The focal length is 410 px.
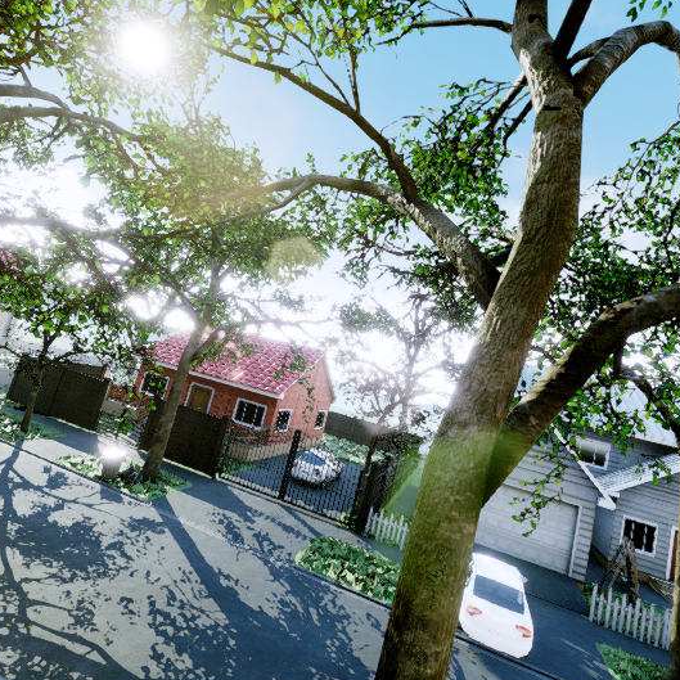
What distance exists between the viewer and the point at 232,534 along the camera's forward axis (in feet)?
42.9

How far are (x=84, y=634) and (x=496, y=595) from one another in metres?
9.33

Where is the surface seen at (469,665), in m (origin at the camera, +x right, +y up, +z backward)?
(2.89, -7.23, -9.59)

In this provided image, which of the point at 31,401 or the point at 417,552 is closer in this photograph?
the point at 417,552

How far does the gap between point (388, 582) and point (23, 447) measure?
14265mm

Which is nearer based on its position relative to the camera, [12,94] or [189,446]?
[12,94]

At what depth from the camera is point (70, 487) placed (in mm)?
13293

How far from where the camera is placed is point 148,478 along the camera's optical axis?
50.6ft

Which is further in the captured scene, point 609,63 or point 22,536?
point 22,536

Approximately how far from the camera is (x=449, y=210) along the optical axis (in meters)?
8.68

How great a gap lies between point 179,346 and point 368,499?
57.1 ft

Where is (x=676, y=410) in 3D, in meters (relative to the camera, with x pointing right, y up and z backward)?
(5.01, -1.04, -6.26)

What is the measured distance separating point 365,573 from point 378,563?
962 millimetres

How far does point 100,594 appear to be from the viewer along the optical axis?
28.0 ft

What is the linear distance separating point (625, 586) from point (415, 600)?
65.9ft

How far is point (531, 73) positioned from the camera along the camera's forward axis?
12.3 ft

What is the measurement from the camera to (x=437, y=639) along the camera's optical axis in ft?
9.33

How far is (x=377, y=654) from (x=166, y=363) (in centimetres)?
2055

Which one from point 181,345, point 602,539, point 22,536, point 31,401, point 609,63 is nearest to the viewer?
point 609,63

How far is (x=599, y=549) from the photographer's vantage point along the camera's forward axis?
20386mm

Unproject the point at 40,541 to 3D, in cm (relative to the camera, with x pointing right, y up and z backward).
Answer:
(-706, -473, -982)

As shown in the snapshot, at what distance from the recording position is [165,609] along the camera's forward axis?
28.2 feet

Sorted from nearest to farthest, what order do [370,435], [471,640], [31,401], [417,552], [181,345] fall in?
[417,552] < [471,640] < [31,401] < [181,345] < [370,435]
